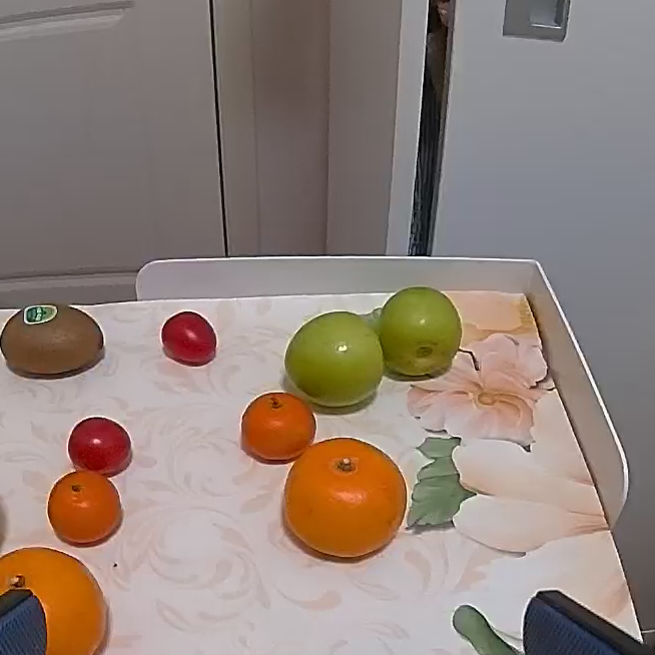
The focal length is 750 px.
(1) Is a left pan the correct fix for the kiwi being off-centre?
Solution: Yes.
(2) If you covered the right half of this photo with your hand, would most of the kiwi still be visible?
Solution: Yes.
